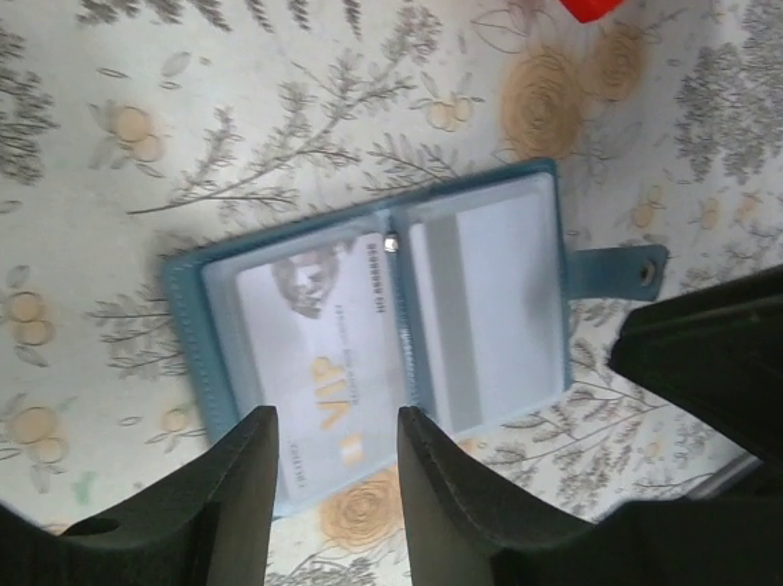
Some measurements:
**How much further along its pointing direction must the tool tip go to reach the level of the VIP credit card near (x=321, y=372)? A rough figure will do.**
Something like 4 cm.

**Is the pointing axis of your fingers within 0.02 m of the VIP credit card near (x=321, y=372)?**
No

